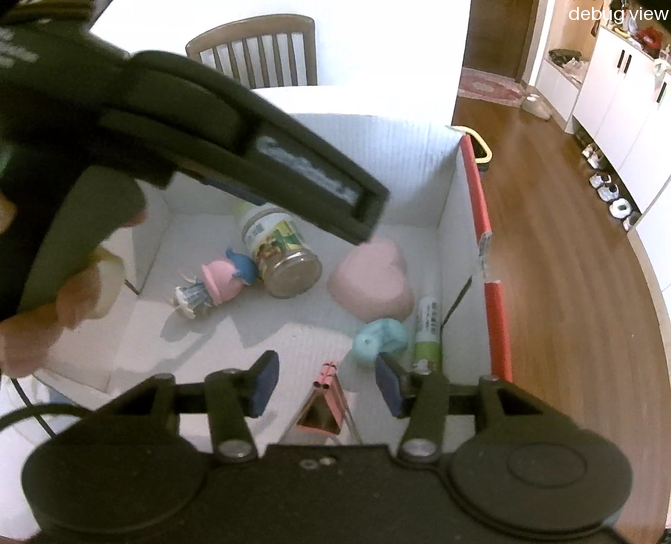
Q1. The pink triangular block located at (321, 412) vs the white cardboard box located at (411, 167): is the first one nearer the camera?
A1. yes

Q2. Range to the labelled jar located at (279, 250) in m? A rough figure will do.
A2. roughly 0.22 m

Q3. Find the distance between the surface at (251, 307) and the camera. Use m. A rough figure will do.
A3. roughly 0.25 m

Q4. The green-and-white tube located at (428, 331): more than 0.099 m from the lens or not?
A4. yes

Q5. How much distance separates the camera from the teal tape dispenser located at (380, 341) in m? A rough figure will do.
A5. roughly 0.20 m

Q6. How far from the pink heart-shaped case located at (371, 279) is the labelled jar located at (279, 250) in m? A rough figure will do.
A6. roughly 0.07 m

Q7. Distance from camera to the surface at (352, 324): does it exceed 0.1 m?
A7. yes

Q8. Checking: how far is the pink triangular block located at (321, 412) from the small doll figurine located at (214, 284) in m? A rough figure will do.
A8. roughly 0.13 m

